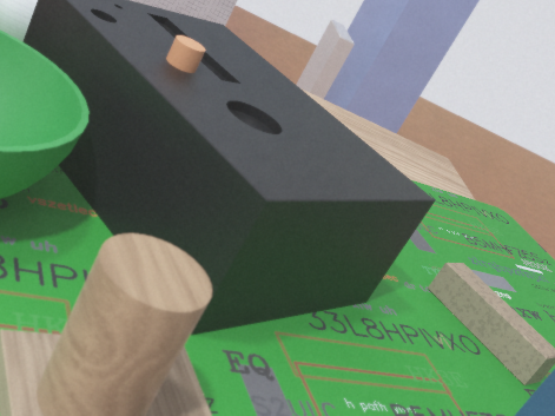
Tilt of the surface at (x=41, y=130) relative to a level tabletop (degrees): 60
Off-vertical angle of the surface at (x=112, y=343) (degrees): 0
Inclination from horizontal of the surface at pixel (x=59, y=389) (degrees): 90
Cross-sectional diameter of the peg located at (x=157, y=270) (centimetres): 3.4
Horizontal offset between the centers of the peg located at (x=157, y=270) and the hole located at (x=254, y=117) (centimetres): 14.6
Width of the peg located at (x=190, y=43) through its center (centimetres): 1.5
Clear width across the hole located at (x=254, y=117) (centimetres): 2.9
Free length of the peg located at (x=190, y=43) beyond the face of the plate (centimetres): 1.2
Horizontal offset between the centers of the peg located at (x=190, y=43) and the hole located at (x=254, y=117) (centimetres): 4.6
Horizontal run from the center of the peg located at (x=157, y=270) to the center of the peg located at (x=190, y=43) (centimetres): 16.8
